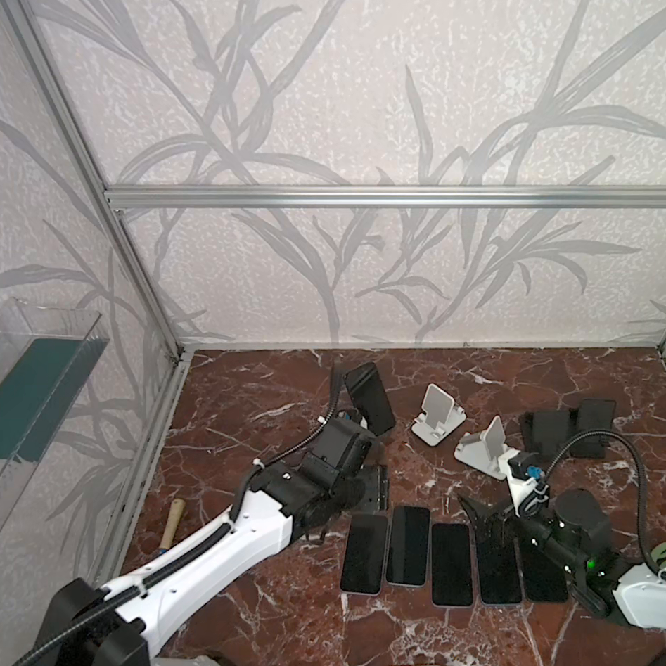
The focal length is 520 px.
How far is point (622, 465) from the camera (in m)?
1.041
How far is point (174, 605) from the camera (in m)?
0.451
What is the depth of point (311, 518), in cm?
58.4
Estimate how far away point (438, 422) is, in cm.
105.2
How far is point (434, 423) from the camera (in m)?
1.058
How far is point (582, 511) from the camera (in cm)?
66.9
